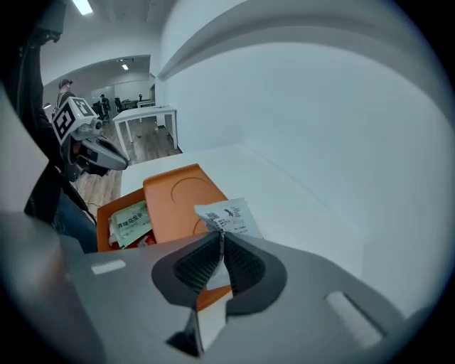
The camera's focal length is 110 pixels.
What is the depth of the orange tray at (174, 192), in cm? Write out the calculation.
True span: about 14.4 cm
Edges: (147, 211), (222, 192)
Apparent span = sqrt((222 - 147)^2 + (211 - 192)^2) = 77 px
Distance = focal length * true span / apparent span = 110 * 14.4 / 77 = 20.6 cm
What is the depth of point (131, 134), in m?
2.445
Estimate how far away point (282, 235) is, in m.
0.235
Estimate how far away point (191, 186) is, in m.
0.220
